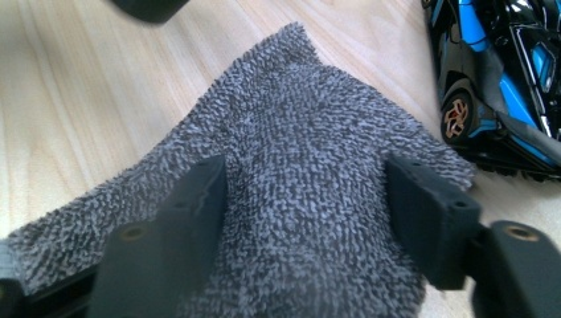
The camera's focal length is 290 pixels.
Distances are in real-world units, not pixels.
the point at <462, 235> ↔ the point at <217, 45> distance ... 5.4 in
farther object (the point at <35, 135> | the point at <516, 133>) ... the point at <35, 135>
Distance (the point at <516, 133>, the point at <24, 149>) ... 7.6 in
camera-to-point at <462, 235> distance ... 2.4 in
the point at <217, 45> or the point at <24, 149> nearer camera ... the point at <24, 149>
